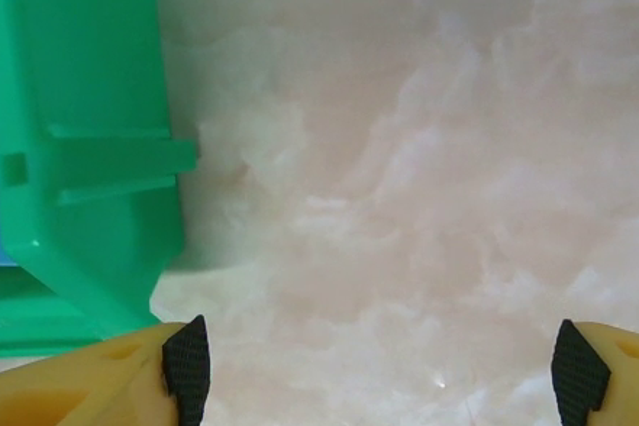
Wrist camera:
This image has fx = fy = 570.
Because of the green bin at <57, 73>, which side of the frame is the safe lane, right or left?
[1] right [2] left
1
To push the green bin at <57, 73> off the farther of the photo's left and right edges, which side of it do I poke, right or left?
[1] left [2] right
1
